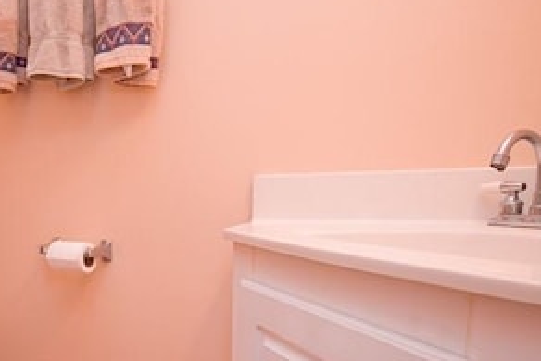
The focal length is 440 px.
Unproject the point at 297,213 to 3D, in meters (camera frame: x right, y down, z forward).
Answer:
(0.05, 0.09, 1.08)

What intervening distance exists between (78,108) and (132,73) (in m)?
0.25

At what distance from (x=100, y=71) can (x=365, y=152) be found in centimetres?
65

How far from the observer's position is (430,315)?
48 cm

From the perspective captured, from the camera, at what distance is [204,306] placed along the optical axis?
3.65ft

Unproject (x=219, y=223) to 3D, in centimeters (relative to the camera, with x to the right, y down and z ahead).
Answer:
(-14, 11, 112)

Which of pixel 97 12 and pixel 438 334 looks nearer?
pixel 438 334

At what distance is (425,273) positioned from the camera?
463 mm

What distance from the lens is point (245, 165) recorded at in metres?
1.12

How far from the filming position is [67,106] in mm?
1228

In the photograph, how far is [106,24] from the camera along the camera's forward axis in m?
1.09

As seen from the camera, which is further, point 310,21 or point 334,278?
point 310,21

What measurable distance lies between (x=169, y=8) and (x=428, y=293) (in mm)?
985

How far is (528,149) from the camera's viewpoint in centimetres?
103

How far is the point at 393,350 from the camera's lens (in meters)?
0.50

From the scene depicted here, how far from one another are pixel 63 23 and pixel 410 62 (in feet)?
2.74

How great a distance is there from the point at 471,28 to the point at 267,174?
51cm

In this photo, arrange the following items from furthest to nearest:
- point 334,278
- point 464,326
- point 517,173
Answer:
point 517,173 > point 334,278 > point 464,326

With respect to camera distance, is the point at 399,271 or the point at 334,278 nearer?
the point at 399,271

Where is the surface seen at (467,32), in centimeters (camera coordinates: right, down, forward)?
(39, -29, 106)

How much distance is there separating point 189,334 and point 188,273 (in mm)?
165

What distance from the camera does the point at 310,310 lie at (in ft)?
2.07

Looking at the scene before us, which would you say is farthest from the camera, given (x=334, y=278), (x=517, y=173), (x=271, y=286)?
(x=517, y=173)
